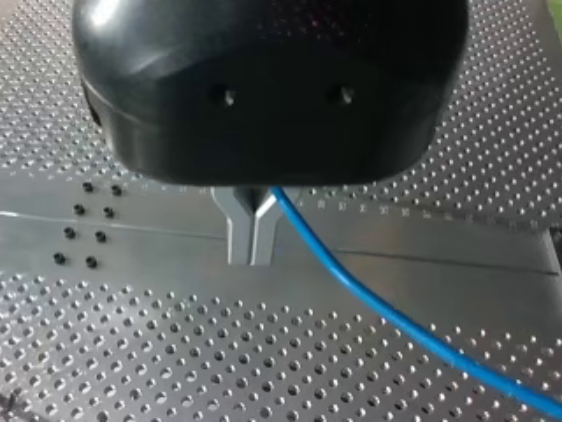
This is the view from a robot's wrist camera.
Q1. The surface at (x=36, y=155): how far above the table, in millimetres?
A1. It's 0 mm up.

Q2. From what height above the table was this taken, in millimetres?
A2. The camera is at 401 mm.

